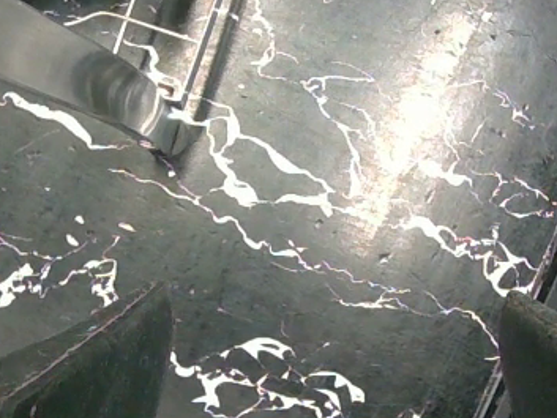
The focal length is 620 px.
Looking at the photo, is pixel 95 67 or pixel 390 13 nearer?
pixel 95 67

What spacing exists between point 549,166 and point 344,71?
5.45 inches

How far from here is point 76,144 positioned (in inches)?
13.29

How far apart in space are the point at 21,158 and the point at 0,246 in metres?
0.047

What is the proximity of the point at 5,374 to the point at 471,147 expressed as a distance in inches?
12.31

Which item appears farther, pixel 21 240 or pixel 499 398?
pixel 499 398

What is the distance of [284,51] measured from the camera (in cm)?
34.8

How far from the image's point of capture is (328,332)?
35.2 centimetres

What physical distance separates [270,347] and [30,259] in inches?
5.34

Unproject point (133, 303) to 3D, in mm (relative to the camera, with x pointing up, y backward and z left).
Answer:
(-20, -131, 30)

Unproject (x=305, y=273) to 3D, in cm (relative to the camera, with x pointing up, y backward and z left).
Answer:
(-3.7, -35.0, -1.6)

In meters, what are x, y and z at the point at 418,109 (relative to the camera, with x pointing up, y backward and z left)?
(0.058, -0.355, -0.082)

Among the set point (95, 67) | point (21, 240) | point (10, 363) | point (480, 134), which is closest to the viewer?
point (10, 363)

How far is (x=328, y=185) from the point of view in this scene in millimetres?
351

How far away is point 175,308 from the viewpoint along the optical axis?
13.52 inches

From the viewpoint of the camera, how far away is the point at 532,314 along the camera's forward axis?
4.71 inches

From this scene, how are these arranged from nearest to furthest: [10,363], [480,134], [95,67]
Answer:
[10,363] → [95,67] → [480,134]

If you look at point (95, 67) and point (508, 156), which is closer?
point (95, 67)

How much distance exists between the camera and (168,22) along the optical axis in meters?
0.341

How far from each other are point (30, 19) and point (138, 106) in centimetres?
6.8

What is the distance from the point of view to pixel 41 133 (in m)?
0.336

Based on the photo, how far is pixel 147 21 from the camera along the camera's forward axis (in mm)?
340

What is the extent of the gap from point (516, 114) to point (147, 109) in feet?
0.750
